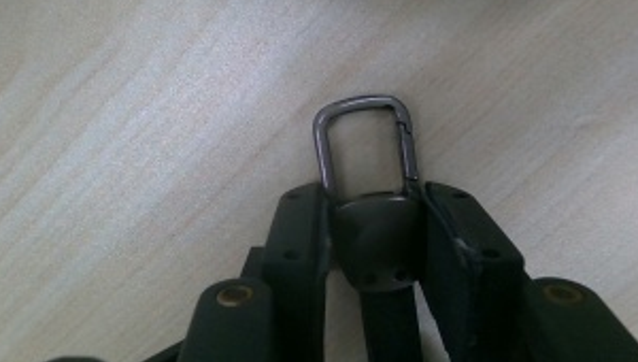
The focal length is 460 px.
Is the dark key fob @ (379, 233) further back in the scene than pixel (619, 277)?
No
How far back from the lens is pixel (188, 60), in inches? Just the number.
4
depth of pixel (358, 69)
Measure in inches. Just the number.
4
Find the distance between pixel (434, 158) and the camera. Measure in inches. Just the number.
4
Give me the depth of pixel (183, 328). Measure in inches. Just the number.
5
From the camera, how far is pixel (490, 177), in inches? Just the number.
4
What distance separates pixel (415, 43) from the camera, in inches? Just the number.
4
